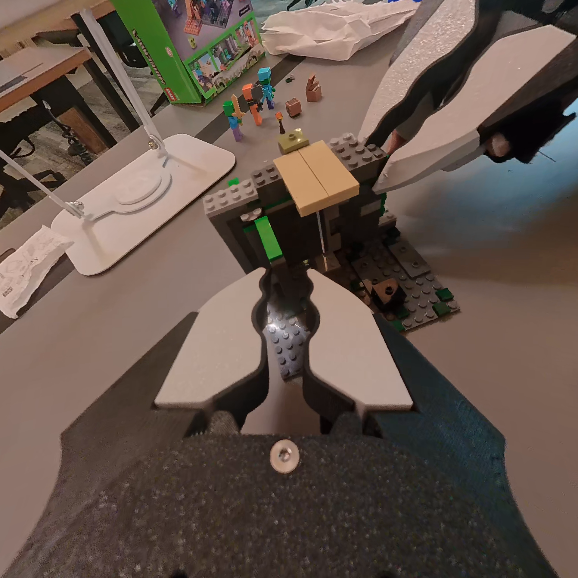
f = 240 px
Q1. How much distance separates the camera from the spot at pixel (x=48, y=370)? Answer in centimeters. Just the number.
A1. 21.0

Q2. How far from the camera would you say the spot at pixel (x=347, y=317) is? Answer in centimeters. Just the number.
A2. 9.3

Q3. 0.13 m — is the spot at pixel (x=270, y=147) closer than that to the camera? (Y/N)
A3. N

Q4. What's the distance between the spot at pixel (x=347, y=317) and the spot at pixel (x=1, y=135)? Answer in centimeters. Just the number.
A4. 180.4

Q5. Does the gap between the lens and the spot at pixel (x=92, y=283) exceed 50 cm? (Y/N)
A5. N

